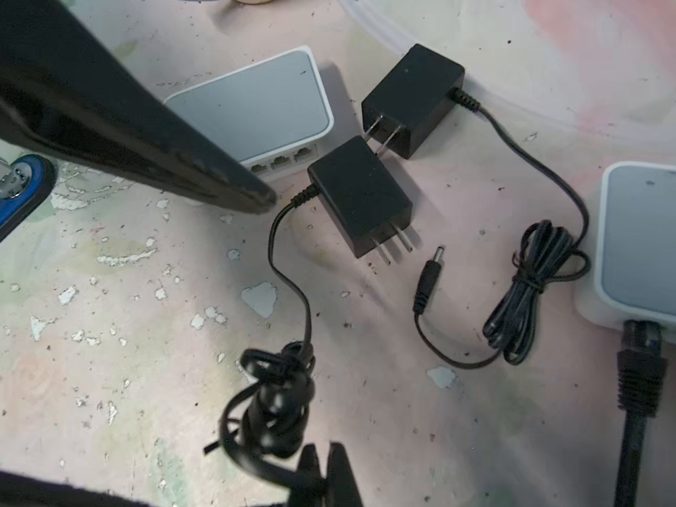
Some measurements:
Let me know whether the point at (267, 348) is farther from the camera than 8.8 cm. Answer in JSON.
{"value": true}
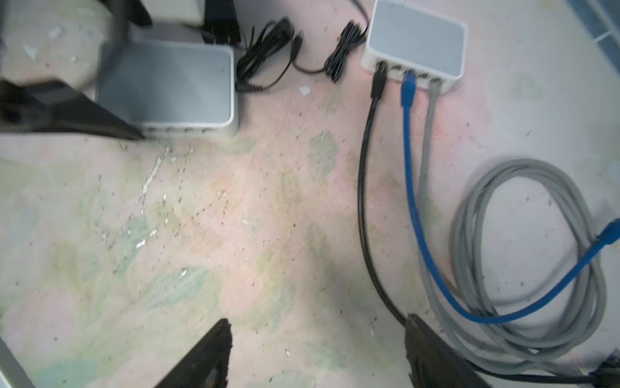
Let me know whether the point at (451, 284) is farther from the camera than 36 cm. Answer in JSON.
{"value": false}
